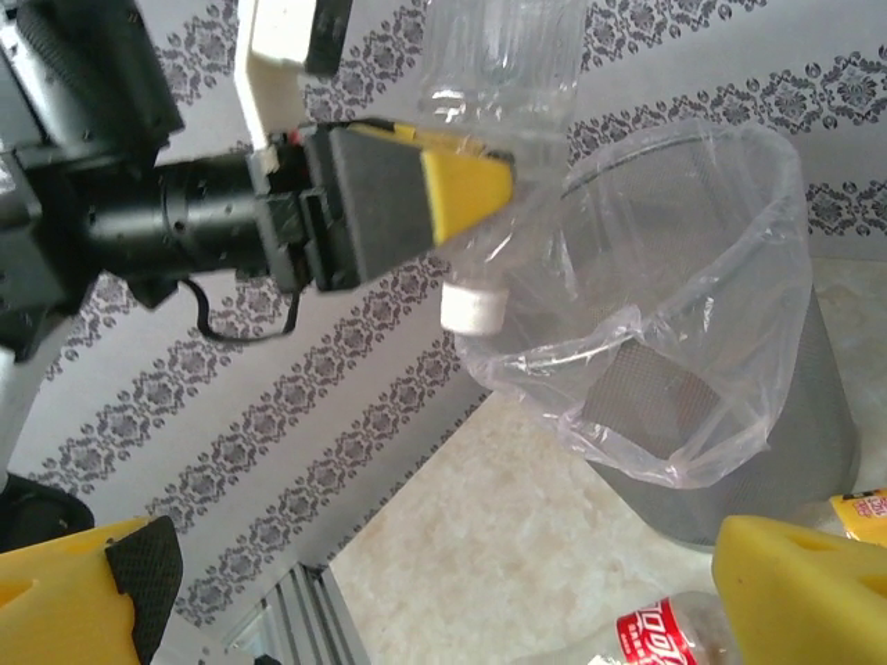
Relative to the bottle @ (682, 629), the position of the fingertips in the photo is higher.
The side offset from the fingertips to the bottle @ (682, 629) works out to 0.173 m right.
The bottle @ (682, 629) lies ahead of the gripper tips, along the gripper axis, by 0.190 m.
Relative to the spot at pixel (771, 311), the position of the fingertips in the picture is lower.
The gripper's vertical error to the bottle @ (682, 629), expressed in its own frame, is 0.286 m down.
